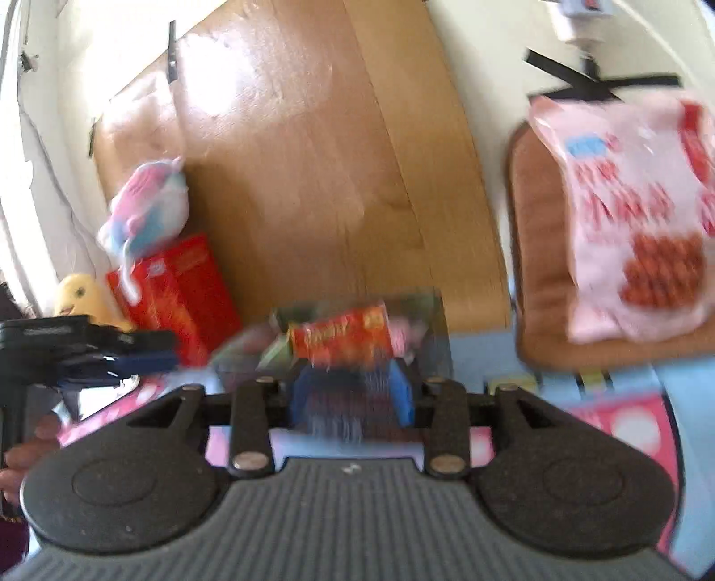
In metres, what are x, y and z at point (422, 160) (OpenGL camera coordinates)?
(0.079, 0.139, -0.340)

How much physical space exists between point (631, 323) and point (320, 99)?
0.412 meters

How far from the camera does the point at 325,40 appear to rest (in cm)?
31.0

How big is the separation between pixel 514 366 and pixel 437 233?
17.9 centimetres

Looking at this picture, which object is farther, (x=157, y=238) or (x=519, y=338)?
(x=157, y=238)

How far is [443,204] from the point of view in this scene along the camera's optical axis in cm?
35.8

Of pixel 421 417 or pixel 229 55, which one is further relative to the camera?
pixel 229 55

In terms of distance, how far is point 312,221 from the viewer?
429 mm

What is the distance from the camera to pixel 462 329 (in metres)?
0.391

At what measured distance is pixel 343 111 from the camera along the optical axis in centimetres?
34.3

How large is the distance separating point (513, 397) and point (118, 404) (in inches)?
20.70

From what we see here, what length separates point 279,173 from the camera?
0.413 metres

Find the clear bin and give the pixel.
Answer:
(429, 313)

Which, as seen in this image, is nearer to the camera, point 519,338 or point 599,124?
point 599,124

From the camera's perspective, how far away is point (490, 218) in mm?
350

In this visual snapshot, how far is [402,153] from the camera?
343 mm

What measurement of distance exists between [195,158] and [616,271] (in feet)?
1.856

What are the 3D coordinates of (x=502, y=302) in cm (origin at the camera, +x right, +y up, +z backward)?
(18.6, -1.8, -37.8)
